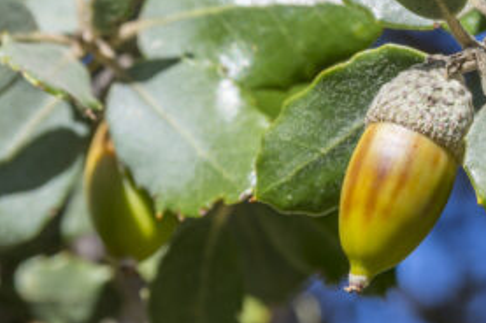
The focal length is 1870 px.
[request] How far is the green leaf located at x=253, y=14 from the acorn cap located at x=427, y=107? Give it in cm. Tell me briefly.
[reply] Just about 5.0 centimetres.
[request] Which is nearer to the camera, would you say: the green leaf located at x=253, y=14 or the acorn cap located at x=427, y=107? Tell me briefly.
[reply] Closer: the acorn cap
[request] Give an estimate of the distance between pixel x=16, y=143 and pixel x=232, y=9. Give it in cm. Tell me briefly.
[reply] Just about 4.1 centimetres.
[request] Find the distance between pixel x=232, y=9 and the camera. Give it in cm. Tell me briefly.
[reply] Looks like 27.4 centimetres.
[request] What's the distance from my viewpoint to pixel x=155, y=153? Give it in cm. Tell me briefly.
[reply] Around 26.6 centimetres.
